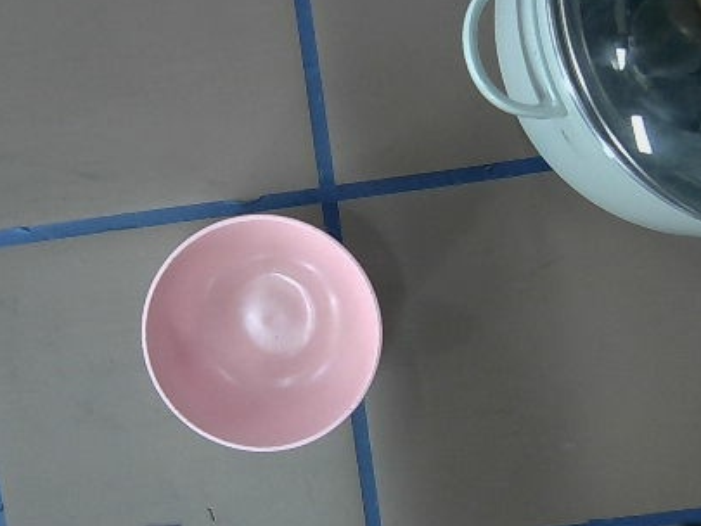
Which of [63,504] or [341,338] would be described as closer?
[341,338]

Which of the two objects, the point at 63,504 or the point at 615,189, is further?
the point at 63,504

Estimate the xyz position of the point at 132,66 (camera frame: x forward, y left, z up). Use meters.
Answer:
(0.487, 0.132, 0.119)

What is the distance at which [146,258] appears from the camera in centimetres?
50.1

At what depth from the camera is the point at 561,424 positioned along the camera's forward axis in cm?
50.8

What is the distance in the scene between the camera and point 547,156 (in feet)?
1.430

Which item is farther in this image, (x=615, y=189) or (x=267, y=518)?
(x=267, y=518)

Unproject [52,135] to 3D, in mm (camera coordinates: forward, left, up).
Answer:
(493, 182, 78)

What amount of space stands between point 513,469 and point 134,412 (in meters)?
0.244

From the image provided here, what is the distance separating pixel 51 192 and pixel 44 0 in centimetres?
11.6

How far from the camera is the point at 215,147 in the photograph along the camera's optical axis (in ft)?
1.613

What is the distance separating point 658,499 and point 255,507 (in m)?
0.259

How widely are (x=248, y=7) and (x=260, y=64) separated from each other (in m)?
0.034

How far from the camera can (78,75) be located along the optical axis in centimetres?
48.8

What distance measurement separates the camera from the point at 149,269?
1.645 feet

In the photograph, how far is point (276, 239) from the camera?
464mm

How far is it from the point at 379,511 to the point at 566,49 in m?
0.313

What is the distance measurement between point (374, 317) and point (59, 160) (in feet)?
0.719

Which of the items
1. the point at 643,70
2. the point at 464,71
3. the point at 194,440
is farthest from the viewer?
the point at 194,440

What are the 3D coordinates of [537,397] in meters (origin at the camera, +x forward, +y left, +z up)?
(0.506, -0.118, -0.085)

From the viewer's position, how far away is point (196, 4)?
1.580ft

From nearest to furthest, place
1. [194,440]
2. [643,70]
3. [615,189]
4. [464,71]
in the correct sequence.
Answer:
1. [615,189]
2. [643,70]
3. [464,71]
4. [194,440]

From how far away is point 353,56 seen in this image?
0.483 metres
